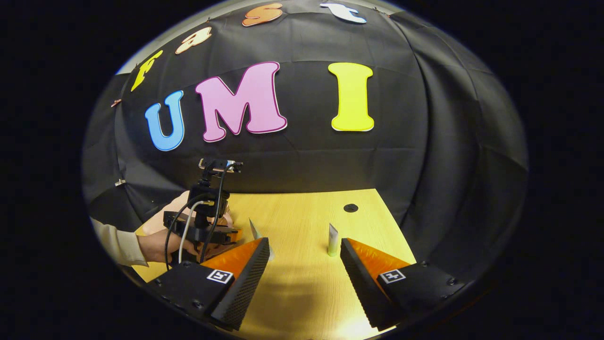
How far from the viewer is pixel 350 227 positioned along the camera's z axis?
434 mm

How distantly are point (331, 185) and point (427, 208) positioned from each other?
0.48 m

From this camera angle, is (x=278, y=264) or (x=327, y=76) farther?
(x=327, y=76)

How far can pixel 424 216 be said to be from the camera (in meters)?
0.52

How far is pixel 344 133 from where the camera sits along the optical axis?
51.5cm

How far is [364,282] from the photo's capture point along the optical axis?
6.7 cm

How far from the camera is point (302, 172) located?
0.61m

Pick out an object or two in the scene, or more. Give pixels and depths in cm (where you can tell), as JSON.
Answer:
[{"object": "light sleeve", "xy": [122, 243]}, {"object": "thin tube", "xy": [333, 240], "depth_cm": 30.8}, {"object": "wide tube", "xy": [255, 230]}]

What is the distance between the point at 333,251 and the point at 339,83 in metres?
0.58

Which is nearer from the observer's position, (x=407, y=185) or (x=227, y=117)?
(x=227, y=117)

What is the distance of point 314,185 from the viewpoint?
640 millimetres

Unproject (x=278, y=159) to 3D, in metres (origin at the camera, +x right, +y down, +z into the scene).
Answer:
(-0.093, -0.064, 0.577)

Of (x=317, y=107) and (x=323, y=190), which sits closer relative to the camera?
(x=317, y=107)

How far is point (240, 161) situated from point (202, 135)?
214mm

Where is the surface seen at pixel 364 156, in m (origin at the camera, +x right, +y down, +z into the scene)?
(0.245, -0.080, 0.558)

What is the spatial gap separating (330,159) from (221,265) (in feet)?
1.76

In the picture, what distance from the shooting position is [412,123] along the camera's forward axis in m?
0.47

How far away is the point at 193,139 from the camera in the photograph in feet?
1.69
